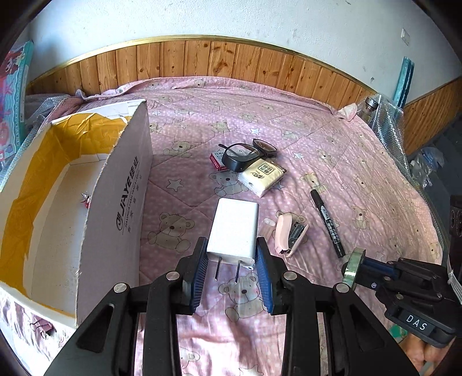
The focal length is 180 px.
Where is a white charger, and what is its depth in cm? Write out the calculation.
Pixel: (234, 228)
Endpoints: (209, 238), (255, 241)
Apparent span = sqrt((255 - 209)^2 + (241 - 238)^2) = 46 px
Physical span: about 3.1 cm
Distance from the camera = focal length * physical span / apparent span = 180 * 3.1 / 46 = 12.1 cm
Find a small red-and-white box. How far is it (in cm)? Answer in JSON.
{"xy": [216, 160], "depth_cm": 29.8}
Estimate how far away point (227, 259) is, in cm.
11.2
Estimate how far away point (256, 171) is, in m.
0.285
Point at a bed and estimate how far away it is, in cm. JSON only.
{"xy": [361, 162], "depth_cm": 42.2}
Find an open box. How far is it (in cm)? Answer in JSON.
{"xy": [115, 185], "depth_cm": 14.0}
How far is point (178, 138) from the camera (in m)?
0.353
